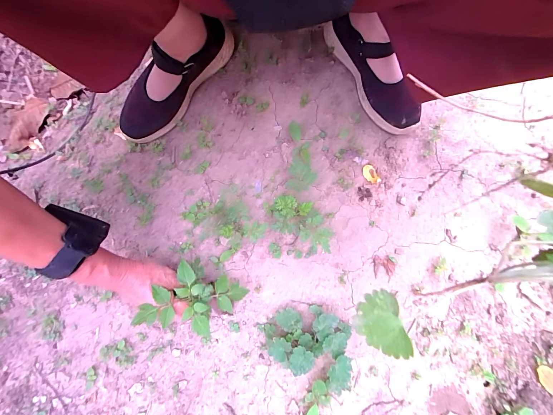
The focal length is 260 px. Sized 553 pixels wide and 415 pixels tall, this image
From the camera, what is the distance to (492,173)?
1.467ft

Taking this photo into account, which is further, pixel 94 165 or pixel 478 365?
pixel 94 165

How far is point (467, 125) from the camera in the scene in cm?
45.9

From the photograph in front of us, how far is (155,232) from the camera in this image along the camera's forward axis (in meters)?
0.425

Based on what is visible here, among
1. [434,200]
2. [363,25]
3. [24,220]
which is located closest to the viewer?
[24,220]

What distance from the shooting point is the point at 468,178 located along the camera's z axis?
1.469ft

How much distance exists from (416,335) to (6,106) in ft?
2.917

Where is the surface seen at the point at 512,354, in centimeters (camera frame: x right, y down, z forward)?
(35.6, 22.3, 40.1)

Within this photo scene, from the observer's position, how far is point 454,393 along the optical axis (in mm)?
389

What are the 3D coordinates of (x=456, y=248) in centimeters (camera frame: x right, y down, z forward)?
(29.0, 6.6, 42.8)

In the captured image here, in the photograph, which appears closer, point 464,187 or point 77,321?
point 77,321

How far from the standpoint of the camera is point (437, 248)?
42.8 cm

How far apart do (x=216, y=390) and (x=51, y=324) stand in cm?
26.4

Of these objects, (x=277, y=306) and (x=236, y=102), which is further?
(x=236, y=102)

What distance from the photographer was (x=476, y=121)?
0.456m

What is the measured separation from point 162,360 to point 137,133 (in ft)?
1.140

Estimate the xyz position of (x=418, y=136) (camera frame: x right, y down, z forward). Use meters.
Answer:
(0.245, -0.123, 0.457)

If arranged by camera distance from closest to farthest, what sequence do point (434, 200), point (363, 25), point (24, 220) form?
point (24, 220) < point (363, 25) < point (434, 200)

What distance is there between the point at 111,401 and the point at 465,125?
2.323 feet

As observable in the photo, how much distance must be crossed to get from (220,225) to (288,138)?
187 mm

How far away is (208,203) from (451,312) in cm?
41.7

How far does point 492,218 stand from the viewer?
440mm

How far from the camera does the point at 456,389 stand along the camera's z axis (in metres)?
0.391
